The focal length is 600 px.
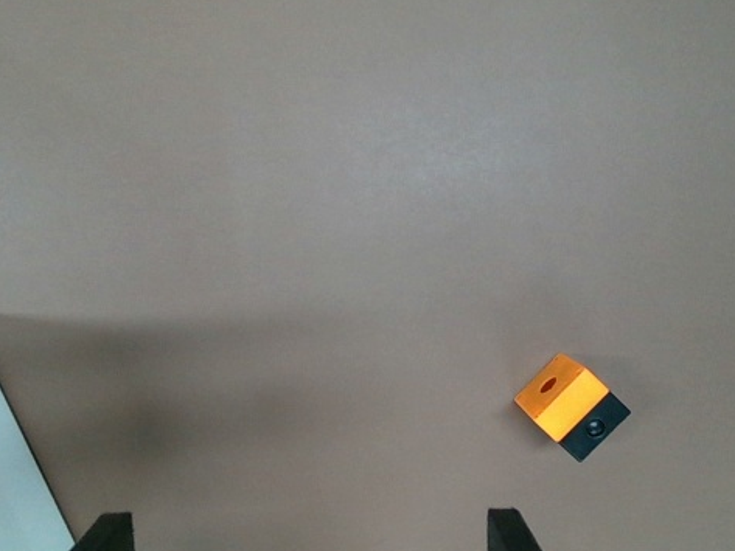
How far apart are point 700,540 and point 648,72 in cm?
52.1

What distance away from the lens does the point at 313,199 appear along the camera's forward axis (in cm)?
62.7

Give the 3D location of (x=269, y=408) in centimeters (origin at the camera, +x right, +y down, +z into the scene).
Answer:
(-10.7, 14.6, 64.7)

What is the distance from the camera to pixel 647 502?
0.671m

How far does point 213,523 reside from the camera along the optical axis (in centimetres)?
65.7

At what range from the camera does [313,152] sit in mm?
623

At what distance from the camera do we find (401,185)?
62.9 cm

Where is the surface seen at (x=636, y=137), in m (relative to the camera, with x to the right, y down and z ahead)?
(0.276, -0.142, 0.632)

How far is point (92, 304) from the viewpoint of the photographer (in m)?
0.630

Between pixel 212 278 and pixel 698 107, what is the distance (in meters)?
0.533

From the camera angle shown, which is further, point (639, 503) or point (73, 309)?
point (639, 503)

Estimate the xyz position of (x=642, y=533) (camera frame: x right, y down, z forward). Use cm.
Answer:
(31.2, 29.3, 67.4)

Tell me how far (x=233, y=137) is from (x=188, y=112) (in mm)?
52

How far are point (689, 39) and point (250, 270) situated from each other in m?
0.505

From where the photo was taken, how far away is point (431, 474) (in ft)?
2.165

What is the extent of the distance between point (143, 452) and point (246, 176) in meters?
0.323

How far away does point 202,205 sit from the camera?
0.624 metres

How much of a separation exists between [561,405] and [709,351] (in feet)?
0.667

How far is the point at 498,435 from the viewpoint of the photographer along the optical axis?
0.658m
